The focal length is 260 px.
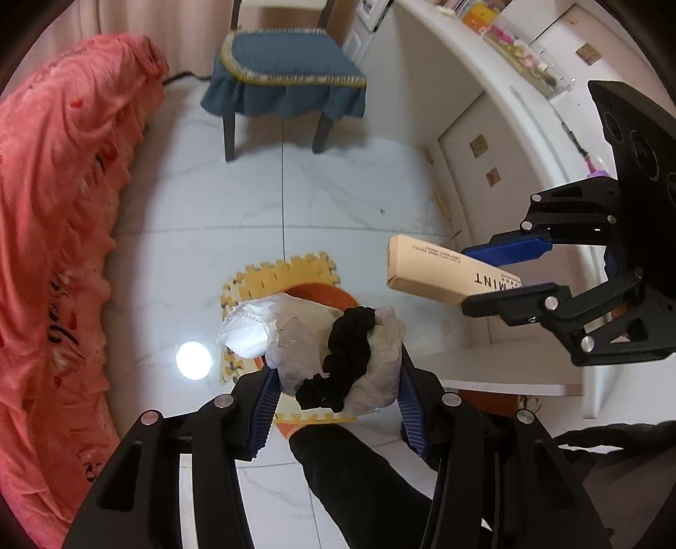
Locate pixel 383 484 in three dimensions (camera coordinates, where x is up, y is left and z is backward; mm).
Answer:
(-302, -76, -316)

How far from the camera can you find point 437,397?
0.077 metres

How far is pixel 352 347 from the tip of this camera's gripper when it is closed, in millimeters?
43

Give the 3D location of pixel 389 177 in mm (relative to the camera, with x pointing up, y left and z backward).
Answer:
(491, -235, -1038)

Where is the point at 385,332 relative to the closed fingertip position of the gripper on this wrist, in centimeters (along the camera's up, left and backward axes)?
(1.9, -2.0, 3.4)

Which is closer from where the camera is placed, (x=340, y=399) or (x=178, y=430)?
(x=178, y=430)

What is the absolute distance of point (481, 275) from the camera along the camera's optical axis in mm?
117

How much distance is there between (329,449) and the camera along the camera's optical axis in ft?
1.574

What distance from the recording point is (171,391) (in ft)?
2.042

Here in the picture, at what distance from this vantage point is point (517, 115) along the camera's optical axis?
8.63 inches

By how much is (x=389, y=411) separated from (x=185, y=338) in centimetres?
69.0

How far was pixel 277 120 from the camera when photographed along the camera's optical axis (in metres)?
0.943

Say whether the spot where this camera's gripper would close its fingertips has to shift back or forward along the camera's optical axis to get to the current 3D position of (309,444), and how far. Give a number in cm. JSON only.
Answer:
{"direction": "forward", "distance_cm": 41.4}

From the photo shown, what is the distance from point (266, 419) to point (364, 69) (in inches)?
41.72

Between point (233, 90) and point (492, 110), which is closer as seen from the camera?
point (233, 90)

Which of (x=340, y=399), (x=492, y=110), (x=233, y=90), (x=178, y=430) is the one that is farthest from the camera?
(x=492, y=110)

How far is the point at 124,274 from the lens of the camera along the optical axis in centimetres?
64.0

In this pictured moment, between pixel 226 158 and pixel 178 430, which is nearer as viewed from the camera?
pixel 178 430

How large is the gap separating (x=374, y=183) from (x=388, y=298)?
0.483 metres

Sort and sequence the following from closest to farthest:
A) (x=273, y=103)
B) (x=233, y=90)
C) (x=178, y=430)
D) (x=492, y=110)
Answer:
(x=178, y=430), (x=233, y=90), (x=273, y=103), (x=492, y=110)

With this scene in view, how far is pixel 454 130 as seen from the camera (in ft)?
3.192

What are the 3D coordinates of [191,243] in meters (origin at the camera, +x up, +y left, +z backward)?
(0.149, 0.463, -0.736)

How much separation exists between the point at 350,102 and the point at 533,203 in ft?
2.539

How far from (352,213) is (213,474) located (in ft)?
3.112

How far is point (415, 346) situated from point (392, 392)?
0.850 meters

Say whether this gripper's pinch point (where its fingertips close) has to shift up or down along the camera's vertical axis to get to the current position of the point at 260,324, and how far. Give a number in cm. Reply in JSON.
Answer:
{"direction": "up", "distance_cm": 2.2}

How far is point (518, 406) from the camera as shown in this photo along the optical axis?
0.637 meters
